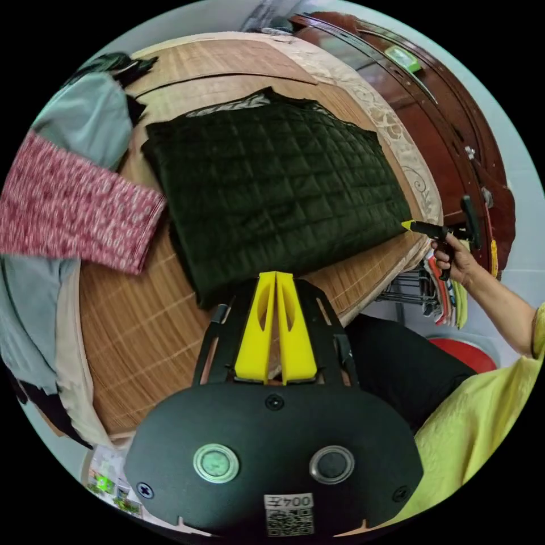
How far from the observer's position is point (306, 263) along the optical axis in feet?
0.75

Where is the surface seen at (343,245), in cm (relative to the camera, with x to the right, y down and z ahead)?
(11.7, -5.4, 25.3)

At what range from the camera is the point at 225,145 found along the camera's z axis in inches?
7.45

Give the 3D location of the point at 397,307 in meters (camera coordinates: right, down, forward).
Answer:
(1.188, 0.292, 1.257)

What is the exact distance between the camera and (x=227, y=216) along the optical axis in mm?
192

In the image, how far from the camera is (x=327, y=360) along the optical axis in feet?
0.21

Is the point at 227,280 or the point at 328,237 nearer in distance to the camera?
the point at 227,280

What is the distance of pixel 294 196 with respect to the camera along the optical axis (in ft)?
0.75

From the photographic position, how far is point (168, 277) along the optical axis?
0.20m

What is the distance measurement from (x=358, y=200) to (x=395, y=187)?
20.8 centimetres

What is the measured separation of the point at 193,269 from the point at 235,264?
5.1 cm

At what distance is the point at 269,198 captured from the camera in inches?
8.54

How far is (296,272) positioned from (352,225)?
143 mm

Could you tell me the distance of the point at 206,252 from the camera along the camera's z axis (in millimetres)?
176

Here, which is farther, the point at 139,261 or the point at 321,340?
the point at 139,261

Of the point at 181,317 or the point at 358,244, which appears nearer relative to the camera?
the point at 181,317

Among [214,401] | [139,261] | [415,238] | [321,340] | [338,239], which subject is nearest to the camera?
[214,401]

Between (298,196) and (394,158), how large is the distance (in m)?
0.57

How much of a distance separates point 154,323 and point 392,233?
49.8 cm

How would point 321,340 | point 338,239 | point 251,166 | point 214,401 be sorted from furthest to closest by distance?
point 338,239 > point 251,166 > point 321,340 > point 214,401

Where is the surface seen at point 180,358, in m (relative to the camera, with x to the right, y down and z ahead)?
(-0.143, 0.123, 0.201)

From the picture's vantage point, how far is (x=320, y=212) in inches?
9.46

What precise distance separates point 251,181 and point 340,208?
15.8 centimetres
